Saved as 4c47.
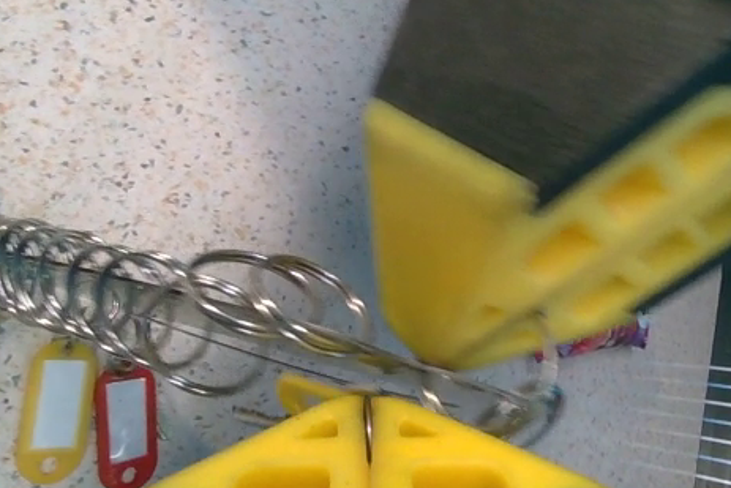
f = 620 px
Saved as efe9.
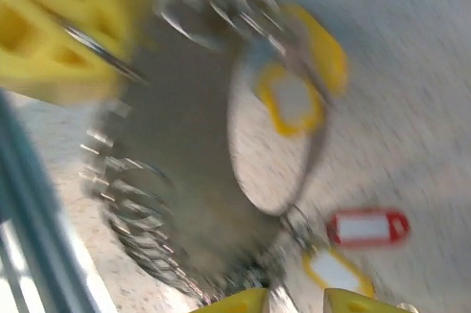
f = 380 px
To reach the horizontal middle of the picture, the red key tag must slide left.
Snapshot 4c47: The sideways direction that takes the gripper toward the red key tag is left.
